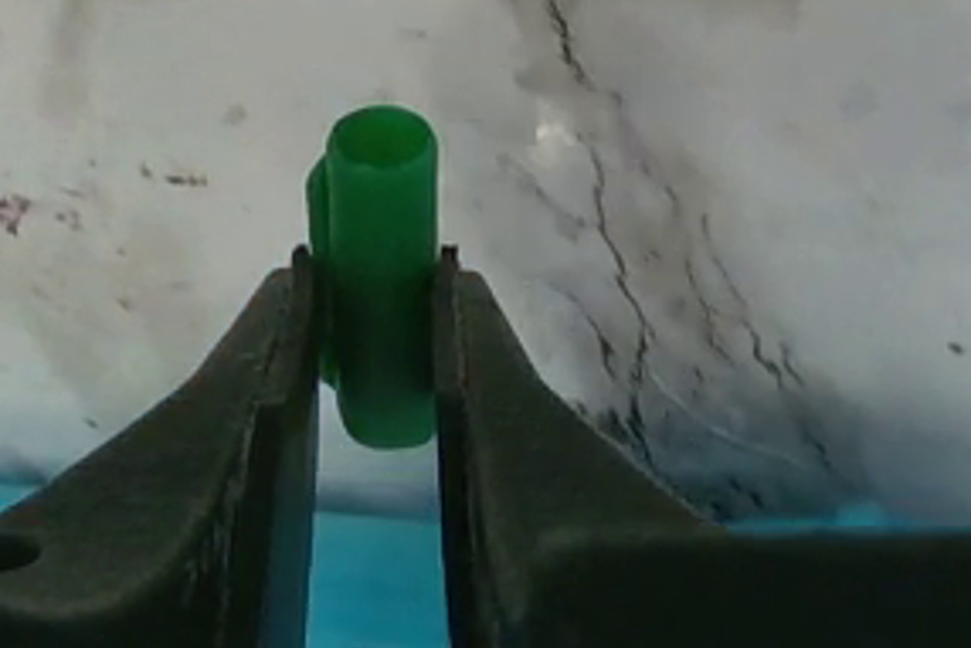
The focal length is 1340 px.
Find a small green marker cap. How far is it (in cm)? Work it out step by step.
Location: (371, 188)
Edges: (324, 276), (432, 276)
Span in pixels = 432 − 324 = 108 px
True span ≈ 1.1 cm
Distance from the camera = focal length × true span ÷ span in pixels = 1340 × 1.1 ÷ 108 = 13.6 cm
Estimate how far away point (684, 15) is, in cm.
16.4
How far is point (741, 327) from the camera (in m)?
0.182
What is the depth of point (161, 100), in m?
0.187
